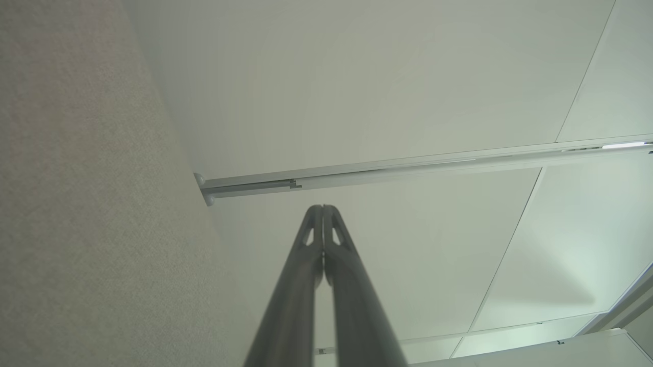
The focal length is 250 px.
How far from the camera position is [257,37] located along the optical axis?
50.5 centimetres

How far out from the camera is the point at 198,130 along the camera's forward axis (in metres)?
0.60

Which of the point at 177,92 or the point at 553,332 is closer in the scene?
the point at 177,92

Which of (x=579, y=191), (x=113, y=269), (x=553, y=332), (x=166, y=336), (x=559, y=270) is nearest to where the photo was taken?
(x=113, y=269)

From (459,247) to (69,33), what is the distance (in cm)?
103.9

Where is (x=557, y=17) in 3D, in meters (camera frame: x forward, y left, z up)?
(0.517, -0.512, 0.395)

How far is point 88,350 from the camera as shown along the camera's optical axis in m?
0.16

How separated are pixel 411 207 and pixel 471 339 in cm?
97.6

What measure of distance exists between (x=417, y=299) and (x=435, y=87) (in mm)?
855

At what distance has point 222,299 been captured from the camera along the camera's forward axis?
388 millimetres

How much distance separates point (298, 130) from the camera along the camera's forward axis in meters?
0.63

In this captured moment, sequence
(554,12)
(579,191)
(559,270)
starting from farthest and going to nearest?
(559,270), (579,191), (554,12)

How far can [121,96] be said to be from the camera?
0.22 metres

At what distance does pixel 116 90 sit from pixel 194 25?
36.8 centimetres

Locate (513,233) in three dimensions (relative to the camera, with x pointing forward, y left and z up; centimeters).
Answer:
(87.3, -66.7, -13.4)

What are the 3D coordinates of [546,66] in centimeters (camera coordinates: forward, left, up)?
(57.9, -53.5, 31.5)

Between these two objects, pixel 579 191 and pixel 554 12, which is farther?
pixel 579 191

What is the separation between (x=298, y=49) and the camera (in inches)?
20.64

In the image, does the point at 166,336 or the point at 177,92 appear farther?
the point at 177,92

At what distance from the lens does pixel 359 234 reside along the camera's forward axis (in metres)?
0.83

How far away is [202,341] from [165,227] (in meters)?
0.16

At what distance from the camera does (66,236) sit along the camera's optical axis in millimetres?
155

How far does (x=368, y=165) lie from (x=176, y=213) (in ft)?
1.75
